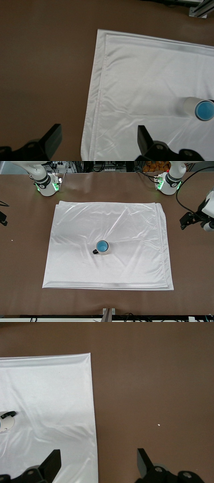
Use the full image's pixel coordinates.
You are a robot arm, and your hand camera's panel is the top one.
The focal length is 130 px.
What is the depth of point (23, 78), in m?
0.597
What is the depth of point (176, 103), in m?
0.612
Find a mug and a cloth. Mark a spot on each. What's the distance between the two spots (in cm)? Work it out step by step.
Mug: pixel (192, 107), depth: about 55.3 cm
Cloth: pixel (140, 73), depth: about 60.1 cm
Gap across the image: about 25.8 cm
Depth gap = 60.1 - 55.3 = 4.8 cm
Straight-line distance = sqrt(gap across the image^2 + depth gap^2) = sqrt(25.8^2 + 4.8^2) = 26.2 cm
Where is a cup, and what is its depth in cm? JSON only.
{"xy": [204, 110], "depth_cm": 52.6}
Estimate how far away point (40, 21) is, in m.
0.582
